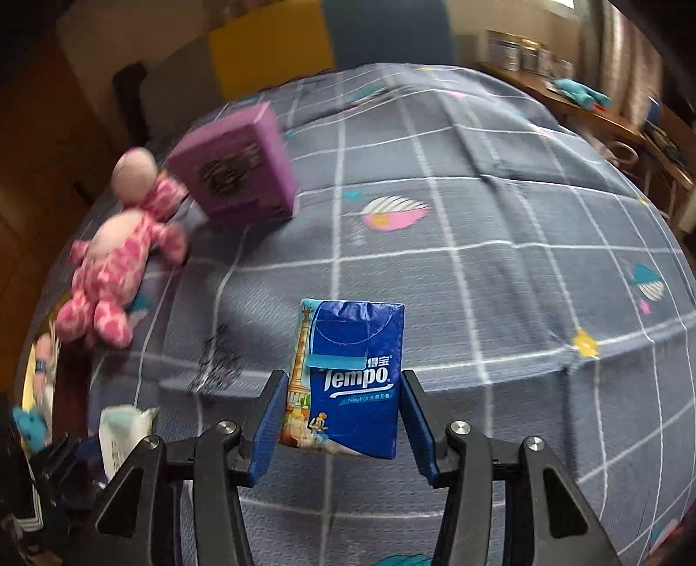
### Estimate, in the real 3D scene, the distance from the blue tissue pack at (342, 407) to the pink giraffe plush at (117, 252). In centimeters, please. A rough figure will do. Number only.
30

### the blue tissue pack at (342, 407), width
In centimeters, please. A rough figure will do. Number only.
5

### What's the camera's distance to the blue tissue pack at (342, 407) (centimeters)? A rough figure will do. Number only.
10

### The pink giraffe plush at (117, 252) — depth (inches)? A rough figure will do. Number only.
9

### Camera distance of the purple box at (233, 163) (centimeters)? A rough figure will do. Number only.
21

